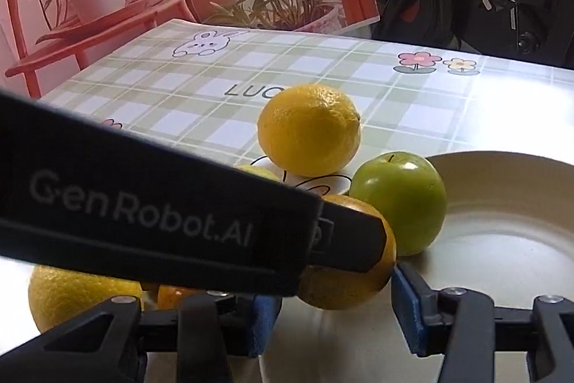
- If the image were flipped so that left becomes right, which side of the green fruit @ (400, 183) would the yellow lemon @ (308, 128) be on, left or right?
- right
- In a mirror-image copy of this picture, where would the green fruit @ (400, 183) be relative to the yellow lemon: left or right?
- left
